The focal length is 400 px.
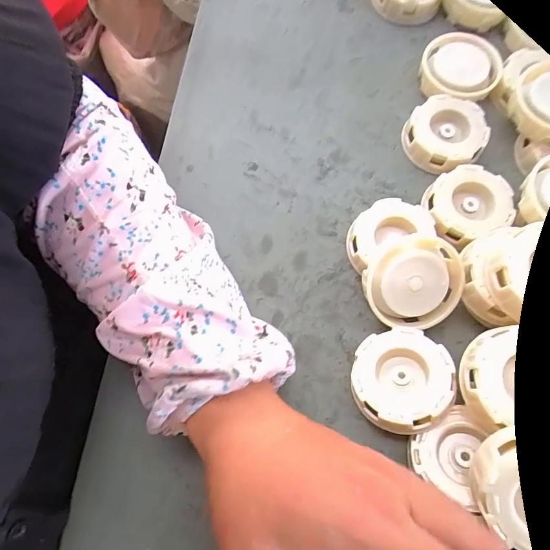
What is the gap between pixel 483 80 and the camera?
1.079ft

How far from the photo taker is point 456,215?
0.29 m

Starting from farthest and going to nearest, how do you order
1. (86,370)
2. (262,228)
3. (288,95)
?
(288,95) > (262,228) > (86,370)

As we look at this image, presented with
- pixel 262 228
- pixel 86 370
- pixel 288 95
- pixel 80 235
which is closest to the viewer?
pixel 80 235

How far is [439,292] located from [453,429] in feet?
0.28

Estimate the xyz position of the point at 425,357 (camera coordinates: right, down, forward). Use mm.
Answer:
(94, 51, 251)

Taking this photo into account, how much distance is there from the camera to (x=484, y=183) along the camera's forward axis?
0.30 metres

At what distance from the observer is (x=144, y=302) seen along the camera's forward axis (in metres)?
0.20

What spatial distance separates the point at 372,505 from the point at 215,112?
308mm

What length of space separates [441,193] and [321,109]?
0.406 feet

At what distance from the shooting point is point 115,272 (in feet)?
0.72

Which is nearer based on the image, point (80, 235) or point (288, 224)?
point (80, 235)

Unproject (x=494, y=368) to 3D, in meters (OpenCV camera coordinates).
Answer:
(0.119, 0.051, 0.218)

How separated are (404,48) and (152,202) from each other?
11.07 inches

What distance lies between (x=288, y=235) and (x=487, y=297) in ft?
0.46

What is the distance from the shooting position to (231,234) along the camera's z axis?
0.30m

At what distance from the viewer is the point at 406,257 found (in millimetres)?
256

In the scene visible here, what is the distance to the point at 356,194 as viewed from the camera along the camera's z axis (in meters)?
0.32

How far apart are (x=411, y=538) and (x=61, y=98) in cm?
26.1

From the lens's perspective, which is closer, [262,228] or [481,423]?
[481,423]

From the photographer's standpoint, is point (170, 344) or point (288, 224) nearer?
point (170, 344)

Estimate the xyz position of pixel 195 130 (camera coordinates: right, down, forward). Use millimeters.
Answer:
(-66, -120, 333)

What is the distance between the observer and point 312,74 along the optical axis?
13.69 inches
